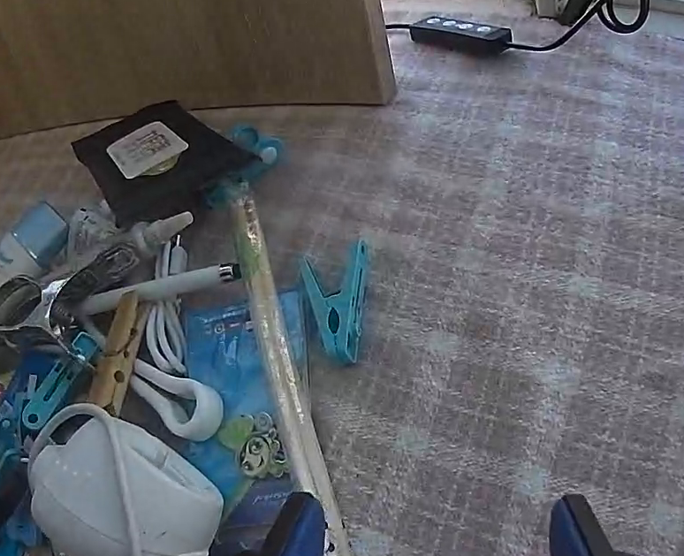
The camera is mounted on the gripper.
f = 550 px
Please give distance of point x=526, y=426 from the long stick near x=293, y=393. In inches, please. approx. 3.4 inches
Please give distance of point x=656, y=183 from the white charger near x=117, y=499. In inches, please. approx. 9.6 inches
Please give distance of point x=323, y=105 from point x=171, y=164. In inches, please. approx. 3.8 inches
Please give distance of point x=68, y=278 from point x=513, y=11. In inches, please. approx. 12.2 inches
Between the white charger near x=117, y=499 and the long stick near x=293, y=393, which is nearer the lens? the white charger
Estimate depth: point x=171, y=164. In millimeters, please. approx. 281 millimeters
